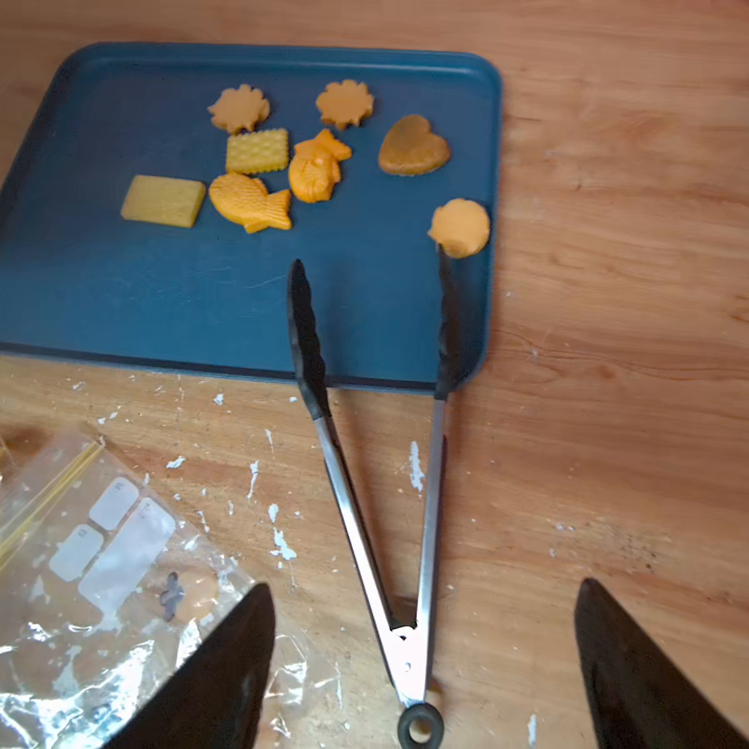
Prompt: Suppose the image is cut down the middle and the two halves trade places. Would the part of the blue tray at x=80, y=284 then sit in the left-hand half?
Response: No.

Prompt: If the arm reached for the image centre instead of the blue tray at x=80, y=284, which way would it be off from the blue tray at x=80, y=284, left or right?
Response: Right.

